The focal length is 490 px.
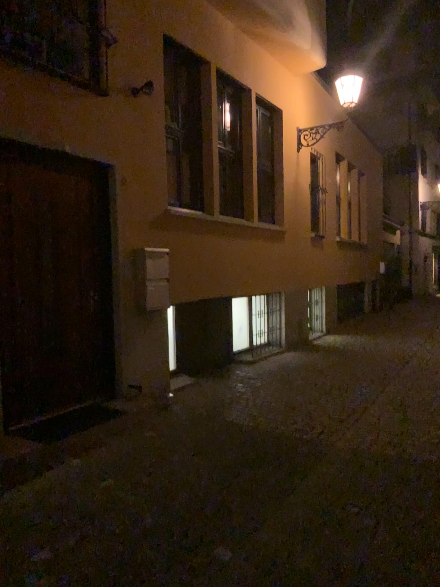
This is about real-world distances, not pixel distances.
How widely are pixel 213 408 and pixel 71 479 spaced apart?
1.84 metres

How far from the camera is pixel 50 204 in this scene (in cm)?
436

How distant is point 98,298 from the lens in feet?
16.0

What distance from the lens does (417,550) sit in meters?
2.53

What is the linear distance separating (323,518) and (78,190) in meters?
3.47

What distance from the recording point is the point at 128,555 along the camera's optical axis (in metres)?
2.53

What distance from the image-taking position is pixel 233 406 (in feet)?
16.3

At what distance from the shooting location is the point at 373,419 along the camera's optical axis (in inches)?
182

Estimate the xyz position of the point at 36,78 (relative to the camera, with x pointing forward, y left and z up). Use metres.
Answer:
(4.04, 1.51, 1.73)

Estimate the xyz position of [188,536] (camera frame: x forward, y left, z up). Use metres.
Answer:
(2.72, 0.17, -1.39)

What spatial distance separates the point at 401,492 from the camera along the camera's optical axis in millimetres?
3172

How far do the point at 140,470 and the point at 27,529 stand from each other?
36.8 inches

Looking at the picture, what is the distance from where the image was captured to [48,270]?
4367mm

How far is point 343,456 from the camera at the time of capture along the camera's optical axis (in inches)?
150

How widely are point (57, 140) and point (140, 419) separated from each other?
8.57ft

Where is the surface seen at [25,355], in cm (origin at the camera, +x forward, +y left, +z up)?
(418, 166, -58)

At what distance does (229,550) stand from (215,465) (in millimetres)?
1032

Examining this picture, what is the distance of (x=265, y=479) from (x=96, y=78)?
151 inches
